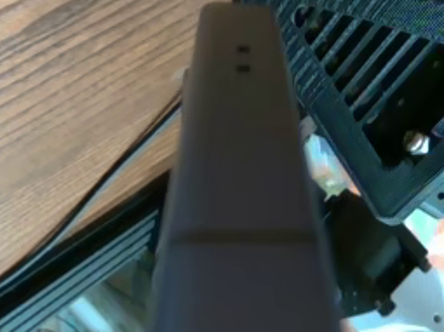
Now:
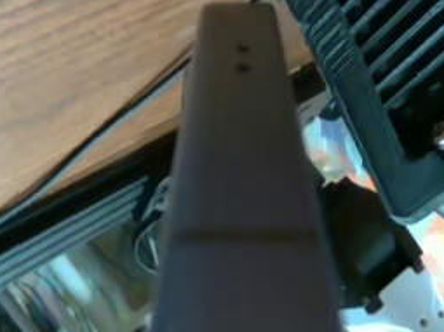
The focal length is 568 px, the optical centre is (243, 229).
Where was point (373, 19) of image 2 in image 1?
[339, 52]
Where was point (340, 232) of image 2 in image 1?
[346, 241]
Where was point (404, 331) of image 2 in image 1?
[420, 329]
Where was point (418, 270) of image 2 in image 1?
[426, 269]
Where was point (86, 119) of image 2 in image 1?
[96, 163]
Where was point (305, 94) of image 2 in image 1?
[298, 115]
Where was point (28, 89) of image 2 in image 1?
[43, 143]
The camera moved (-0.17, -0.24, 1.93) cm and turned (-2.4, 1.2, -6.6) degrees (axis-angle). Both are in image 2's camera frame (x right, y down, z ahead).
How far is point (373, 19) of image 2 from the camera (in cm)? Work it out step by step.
Match in image 1: (339, 52)
Lens distortion: small
With the camera's turn undone = (339, 52) rotated by (2.4, -1.2, 6.6) degrees = (349, 38)
Shift in x = 349 − 373 = -24 px
Pixels from centre = 349 − 243 = 106 px
Depth = (focal length × move right − pixels from centre × move ahead) / shift = (568 × (-0.17) − 106 × 1.93) / (-24) = (-96.56 − 204.58) / (-24) = -301.14 / (-24) = 12.5 cm
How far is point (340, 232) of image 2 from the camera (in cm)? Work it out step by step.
Match in image 1: (346, 241)
Lens distortion: small
With the camera's turn undone = (346, 241) rotated by (2.4, -1.2, 6.6) degrees = (333, 228)
Shift in x = 333 − 340 = -7 px, too small to triangulate
Depth ≈ 38.8 cm
